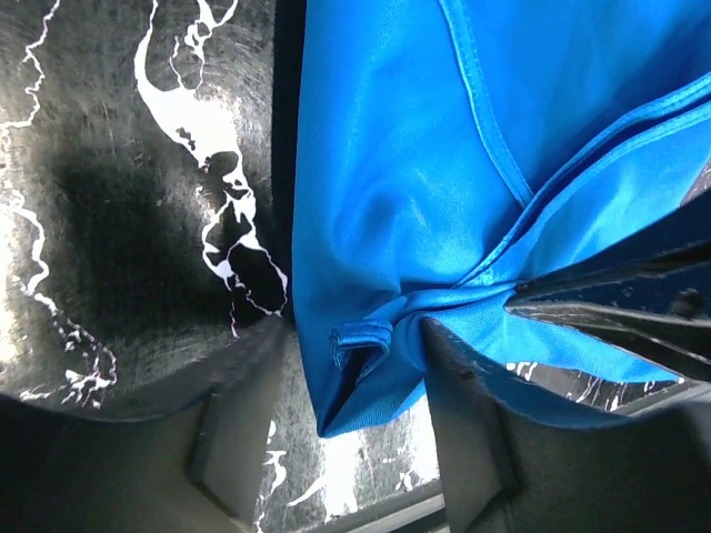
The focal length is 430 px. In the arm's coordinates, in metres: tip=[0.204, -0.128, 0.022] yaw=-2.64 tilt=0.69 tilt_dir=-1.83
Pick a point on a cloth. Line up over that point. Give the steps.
Cloth: at (487, 141)
Going straight down, the gripper lands at: (351, 326)
Error right in the picture ≈ 0.065 m
Error up in the picture ≈ 0.058 m
Picture right, in the arm's axes = (cos(yaw), sin(yaw)) = (cos(-2.64), sin(-2.64)) = (-0.877, -0.481)
Picture up, in the arm's axes = (-sin(yaw), cos(yaw)) = (0.481, -0.877)
Move = error right × picture right + error up × picture up = 0.065 × (-0.877, -0.481) + 0.058 × (0.481, -0.877) = (-0.029, -0.082) m
Target = tip + move = (0.204, -0.128) + (-0.029, -0.082) = (0.175, -0.210) m
Length of the move = √((-0.029)² + (-0.082)²) = 0.087 m
Lined up before moving (within 0.02 m)? 0.087 ≥ 0.02, so no
